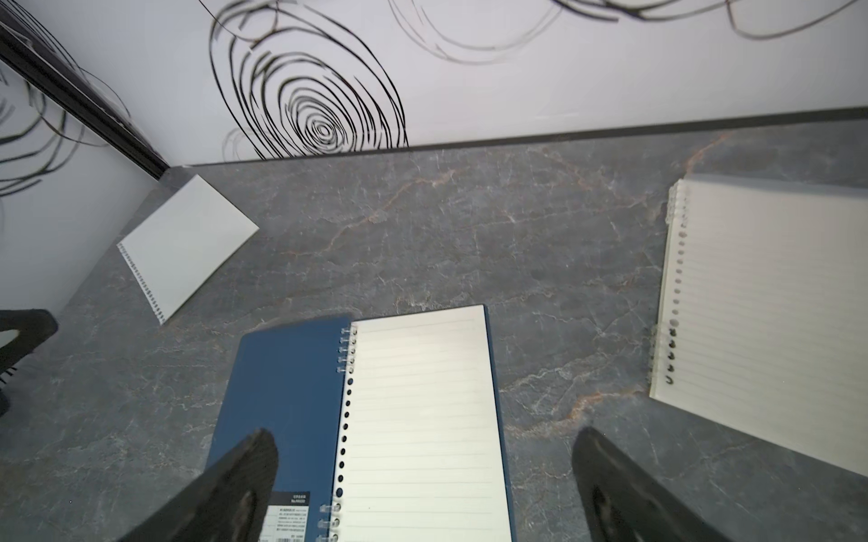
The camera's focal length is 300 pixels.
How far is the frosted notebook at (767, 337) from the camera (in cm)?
25.3
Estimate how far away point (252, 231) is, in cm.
45.6
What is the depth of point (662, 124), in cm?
37.0
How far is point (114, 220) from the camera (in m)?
0.601
